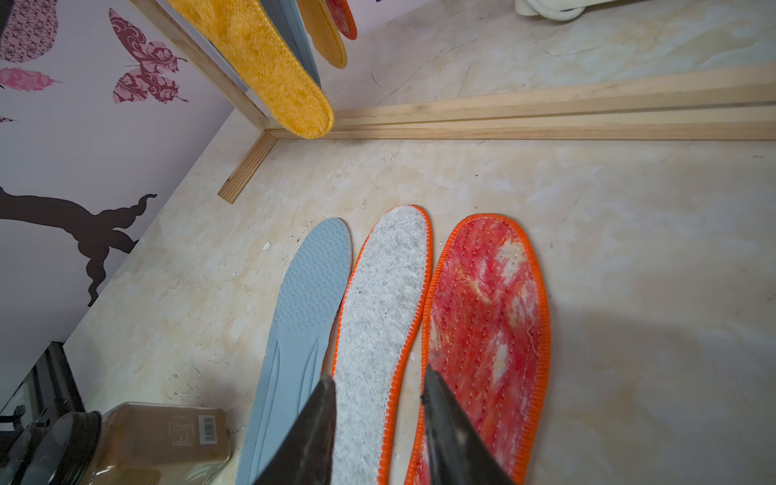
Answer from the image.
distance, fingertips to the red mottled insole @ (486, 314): 10.5cm
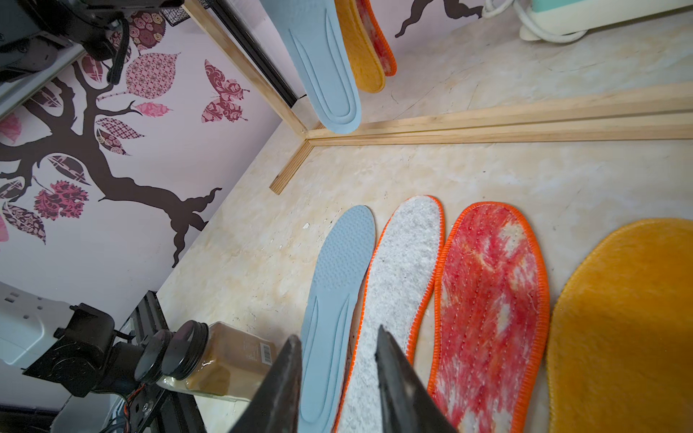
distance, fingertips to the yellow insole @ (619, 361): 16.1cm
